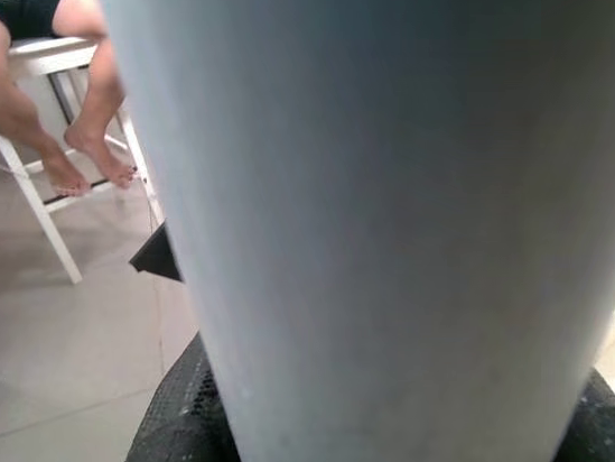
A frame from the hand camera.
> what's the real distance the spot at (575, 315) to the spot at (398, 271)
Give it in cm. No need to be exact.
2
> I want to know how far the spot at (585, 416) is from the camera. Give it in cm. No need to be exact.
6
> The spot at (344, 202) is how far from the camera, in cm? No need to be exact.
4
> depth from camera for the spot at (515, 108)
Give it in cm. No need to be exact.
4
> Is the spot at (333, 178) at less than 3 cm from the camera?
no
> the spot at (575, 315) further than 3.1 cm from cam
yes
